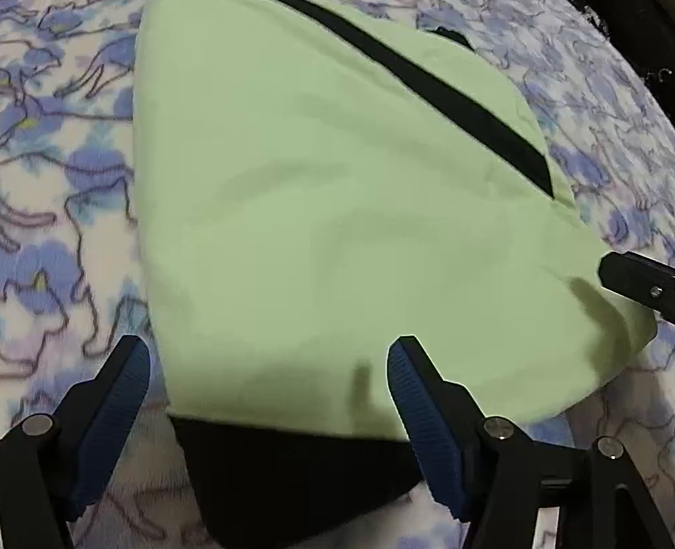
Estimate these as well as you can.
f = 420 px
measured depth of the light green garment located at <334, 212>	0.177m
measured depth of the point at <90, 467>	0.067m
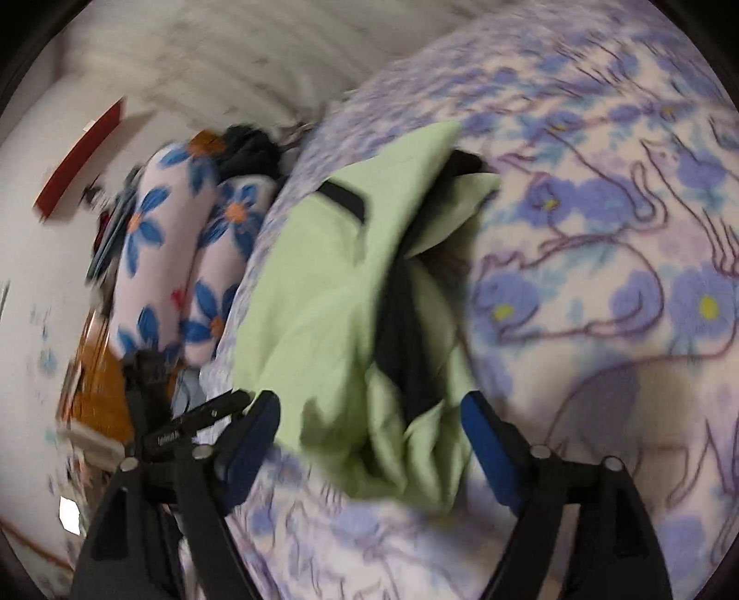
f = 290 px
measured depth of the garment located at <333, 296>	0.225m
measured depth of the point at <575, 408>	0.094m
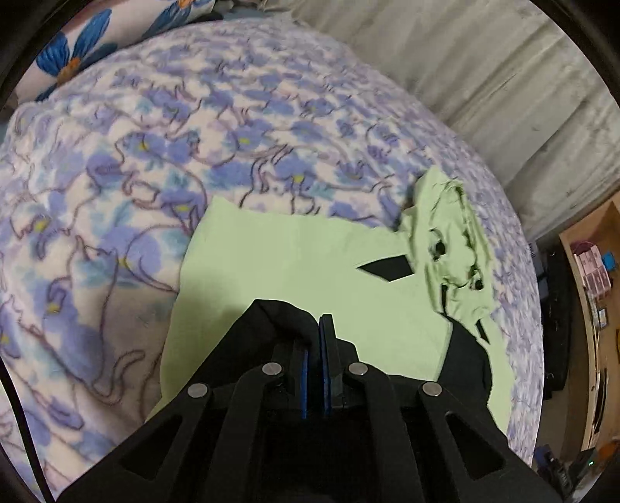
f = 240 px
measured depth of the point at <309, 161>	0.275m
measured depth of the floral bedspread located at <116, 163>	0.156m
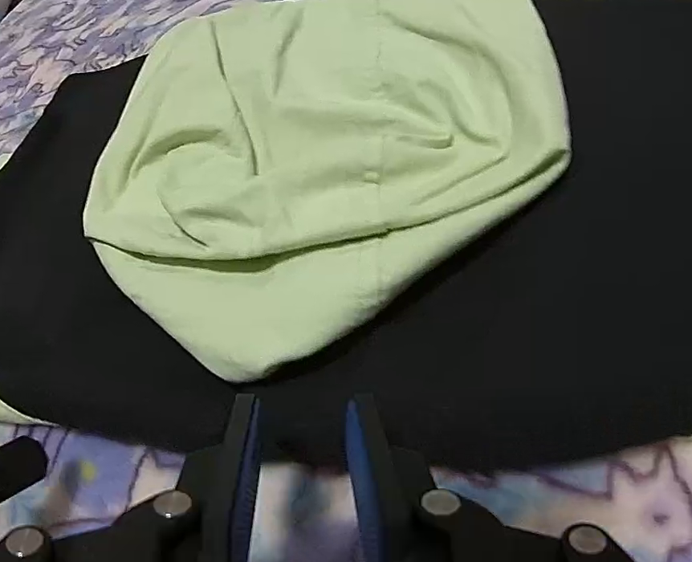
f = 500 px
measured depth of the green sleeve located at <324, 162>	0.185m
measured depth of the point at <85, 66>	0.436m
